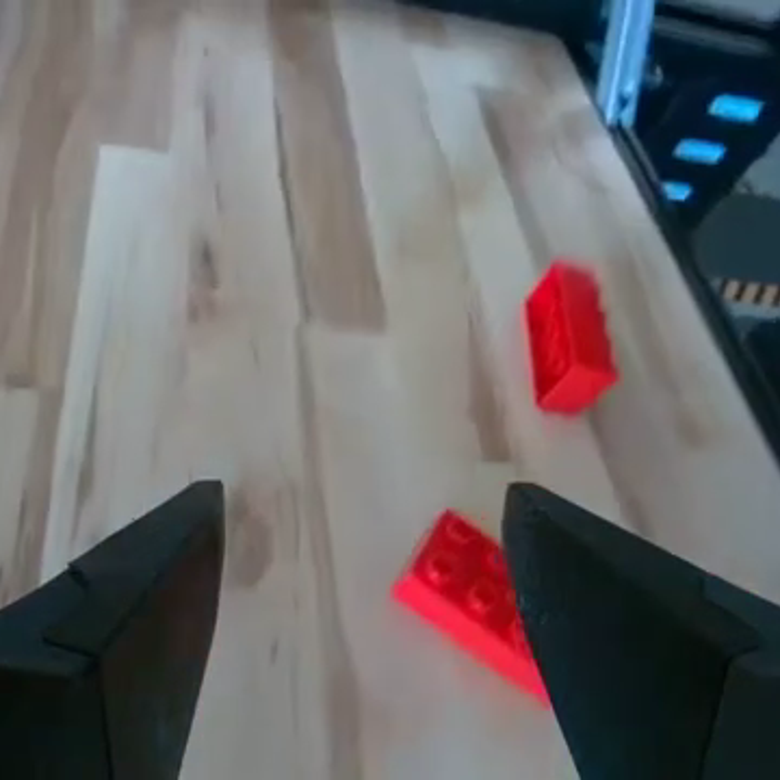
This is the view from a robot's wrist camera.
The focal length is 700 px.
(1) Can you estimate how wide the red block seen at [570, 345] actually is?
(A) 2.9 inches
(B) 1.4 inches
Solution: (B) 1.4 inches
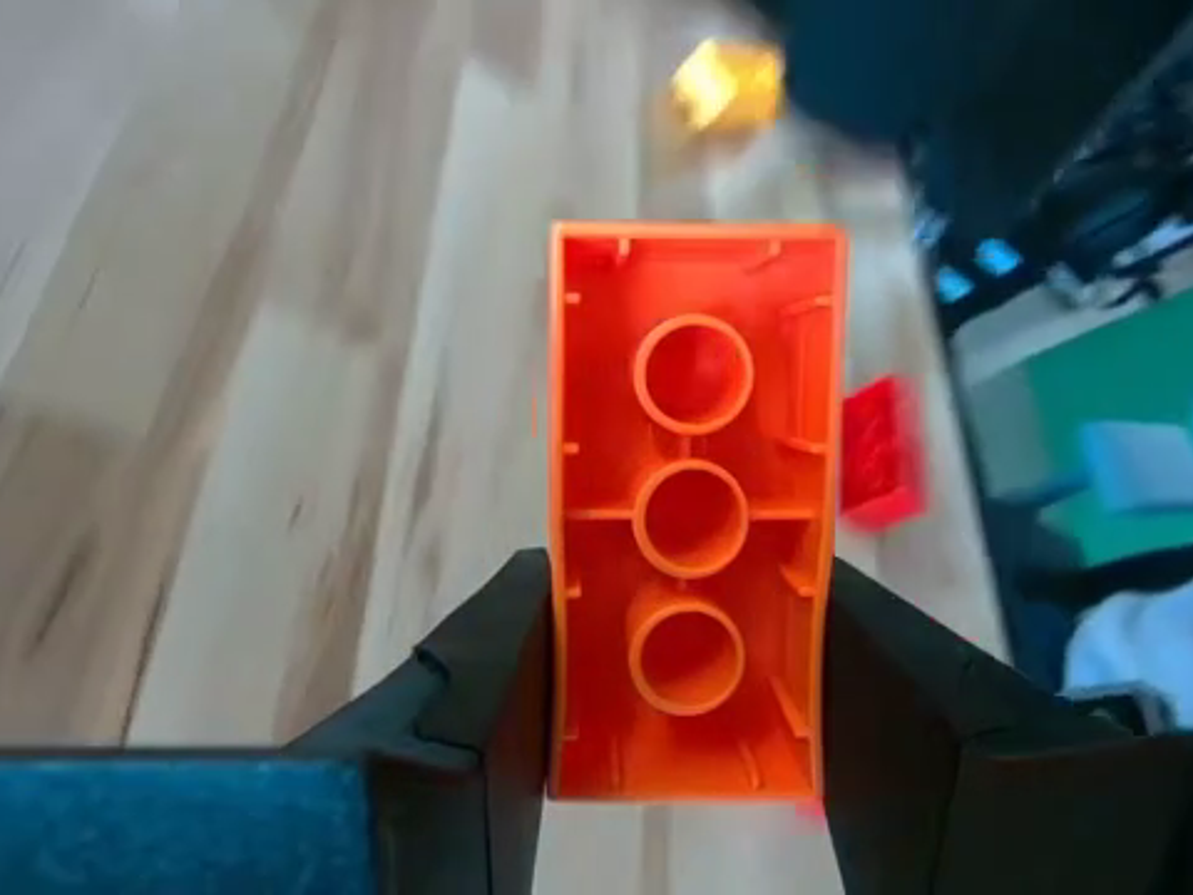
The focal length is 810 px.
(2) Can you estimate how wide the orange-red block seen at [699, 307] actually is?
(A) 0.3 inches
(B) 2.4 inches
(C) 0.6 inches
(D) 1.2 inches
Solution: (D) 1.2 inches
